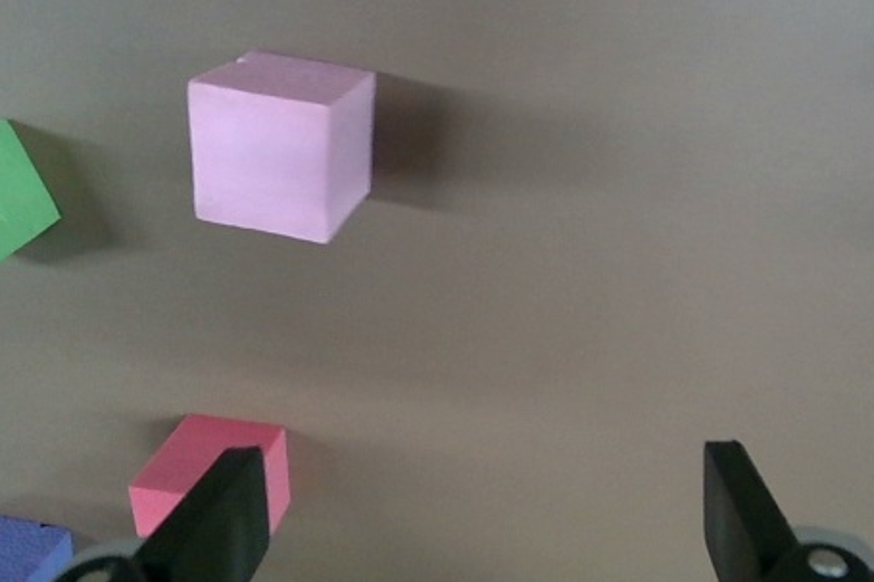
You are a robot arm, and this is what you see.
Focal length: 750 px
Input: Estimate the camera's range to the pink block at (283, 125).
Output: around 29.9 centimetres
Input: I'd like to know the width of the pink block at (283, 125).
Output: around 7.9 centimetres
